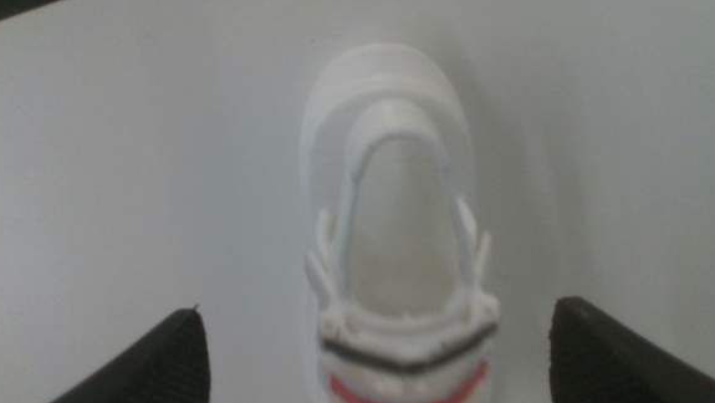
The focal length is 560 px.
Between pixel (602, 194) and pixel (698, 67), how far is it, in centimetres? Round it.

around 5 cm

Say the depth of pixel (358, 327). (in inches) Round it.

around 7 in

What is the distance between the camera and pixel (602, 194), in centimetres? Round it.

around 18 cm

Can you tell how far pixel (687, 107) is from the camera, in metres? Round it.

around 0.17 m

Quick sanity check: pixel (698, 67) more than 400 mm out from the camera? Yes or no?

no

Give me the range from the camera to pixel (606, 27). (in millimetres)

around 165 mm

